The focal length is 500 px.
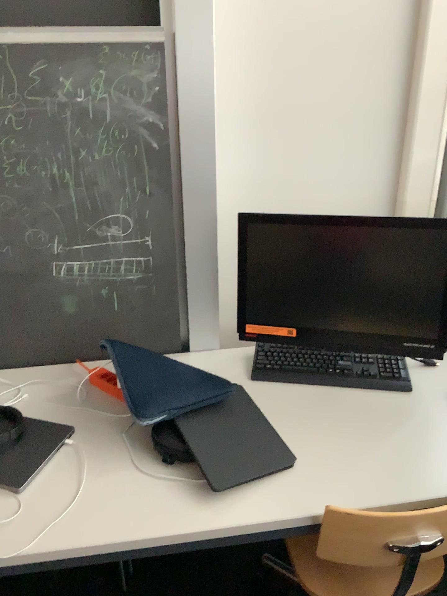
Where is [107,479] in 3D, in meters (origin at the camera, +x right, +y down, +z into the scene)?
(-0.26, 0.42, 1.11)

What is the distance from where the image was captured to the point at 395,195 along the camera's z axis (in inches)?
69.0

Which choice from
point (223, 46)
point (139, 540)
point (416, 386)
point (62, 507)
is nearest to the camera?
point (139, 540)

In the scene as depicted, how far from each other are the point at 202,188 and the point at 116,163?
248 mm

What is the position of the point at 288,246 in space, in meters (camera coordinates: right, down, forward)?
(0.19, -0.13, 1.40)

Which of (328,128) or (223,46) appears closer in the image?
(223,46)

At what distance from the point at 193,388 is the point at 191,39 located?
2.89ft

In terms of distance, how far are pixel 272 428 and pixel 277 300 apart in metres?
0.38

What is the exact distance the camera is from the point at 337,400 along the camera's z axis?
53.9 inches

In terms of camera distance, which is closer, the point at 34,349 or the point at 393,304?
the point at 393,304

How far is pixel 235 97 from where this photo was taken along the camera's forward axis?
157 cm

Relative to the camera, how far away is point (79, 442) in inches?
48.3

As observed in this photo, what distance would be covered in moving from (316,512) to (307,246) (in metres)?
0.68

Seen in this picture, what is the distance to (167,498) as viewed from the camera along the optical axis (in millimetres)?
1057

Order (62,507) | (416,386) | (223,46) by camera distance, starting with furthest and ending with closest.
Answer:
(223,46) → (416,386) → (62,507)

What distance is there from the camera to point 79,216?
1.41 m

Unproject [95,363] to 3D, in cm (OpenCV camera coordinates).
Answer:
(-39, 22, 154)

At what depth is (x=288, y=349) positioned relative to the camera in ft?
4.97

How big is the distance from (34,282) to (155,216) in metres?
0.41

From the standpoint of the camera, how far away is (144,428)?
49.0 inches

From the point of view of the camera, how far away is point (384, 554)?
3.38 feet

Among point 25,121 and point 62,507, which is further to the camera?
point 25,121

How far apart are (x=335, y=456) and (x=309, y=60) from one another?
1176mm
